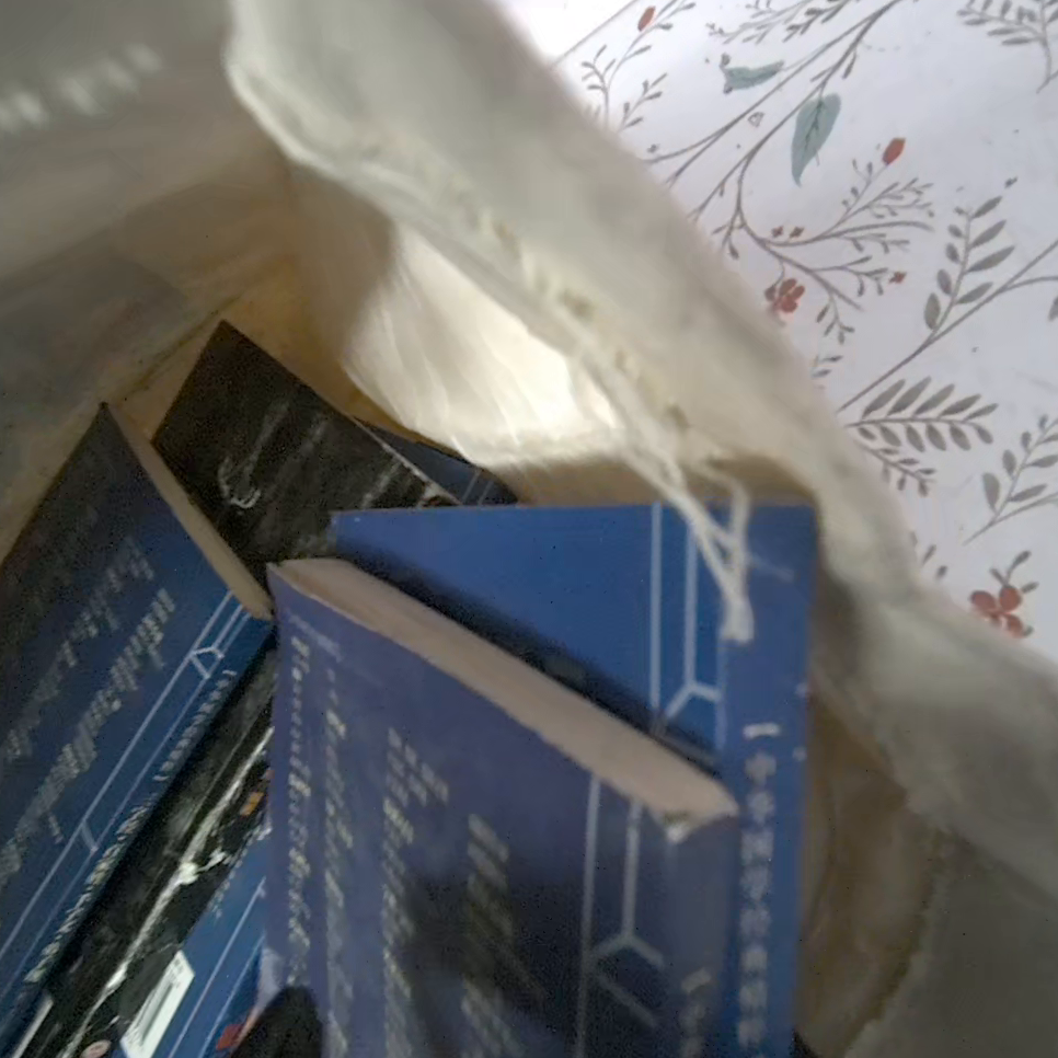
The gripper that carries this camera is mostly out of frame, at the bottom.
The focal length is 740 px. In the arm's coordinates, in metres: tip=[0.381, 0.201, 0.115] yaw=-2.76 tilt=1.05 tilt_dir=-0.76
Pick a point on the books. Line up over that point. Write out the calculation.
Books: at (23, 770)
Where the gripper would land: (525, 1035)
Error right in the image ≈ -0.169 m
Error up in the image ≈ 0.056 m
Image right, in the arm's axes = (cos(yaw), sin(yaw)) = (cos(-2.76), sin(-2.76)) = (-0.928, -0.372)
Image up, in the arm's axes = (-sin(yaw), cos(yaw)) = (0.372, -0.928)
Move = error right · image right + error up · image up = -0.169 · (-0.928, -0.372) + 0.056 · (0.372, -0.928) = (0.178, 0.011) m
New position = tip + move = (0.381, 0.201) + (0.178, 0.011) = (0.559, 0.212) m
Distance to move = √(0.178² + 0.011²) = 0.178 m
Lined up before the move (within 0.02 m)? 0.178 ≥ 0.02, so no
